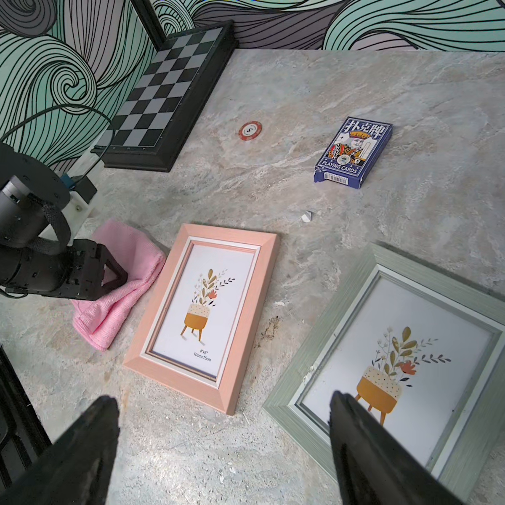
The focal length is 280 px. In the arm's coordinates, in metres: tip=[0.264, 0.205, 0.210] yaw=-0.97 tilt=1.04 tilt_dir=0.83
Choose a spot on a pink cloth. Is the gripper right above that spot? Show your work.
Pink cloth: at (99, 318)
Spot straight below the gripper: (295, 424)
Gap right in the image ~ -0.248 m
Gap up in the image ~ 0.116 m
Image right, in the arm's axes = (cos(yaw), sin(yaw)) = (cos(-0.97), sin(-0.97)) = (0.565, -0.825)
Image up, in the arm's axes = (-sin(yaw), cos(yaw)) = (0.825, 0.565)
Move = gap right * image right + gap up * image up = -0.248 * (0.565, -0.825) + 0.116 * (0.825, 0.565) = (-0.044, 0.270) m
Goal = tip + move = (0.264, 0.205) + (-0.044, 0.270) = (0.220, 0.475) m
Distance to move = sqrt((-0.044)**2 + 0.270**2) = 0.274 m
Lined up (within 0.02 m)? 0.274 >= 0.02, so no
